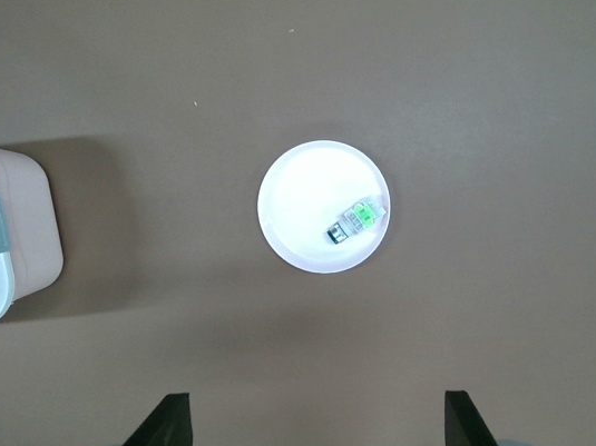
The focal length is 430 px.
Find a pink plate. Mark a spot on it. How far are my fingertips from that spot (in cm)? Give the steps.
Where the fingertips would meet: pixel (318, 399), depth ≈ 16.4 cm
Pink plate: pixel (311, 187), depth ≈ 60.7 cm
Ahead = object depth - fingertip depth = 60.7 - 16.4 = 44.3 cm
Right of the fingertips ≈ -3.9 cm
Down from the fingertips ≈ -13.8 cm
Straight-line distance = sqrt(ahead^2 + right^2 + down^2) = sqrt(44.3^2 + (-3.9)^2 + (-13.8)^2) = 46.6 cm
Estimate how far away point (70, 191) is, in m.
0.618
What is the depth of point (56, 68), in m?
0.598
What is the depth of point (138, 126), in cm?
60.6
